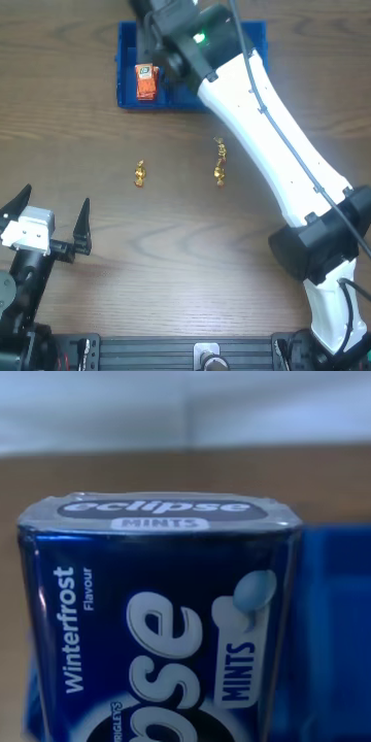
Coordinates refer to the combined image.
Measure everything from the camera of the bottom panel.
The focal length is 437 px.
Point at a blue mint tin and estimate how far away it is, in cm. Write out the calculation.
Position in the image: (162, 690)
Edges: (39, 671), (274, 671)
Size in the image = 274 − 39 = 235 px
Actual size ≈ 3.6 cm
Depth = focal length × actual size / size in the image = 437 × 3.6 / 235 = 6.7 cm
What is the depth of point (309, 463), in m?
0.42
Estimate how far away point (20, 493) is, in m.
0.45
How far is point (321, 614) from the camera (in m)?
0.29
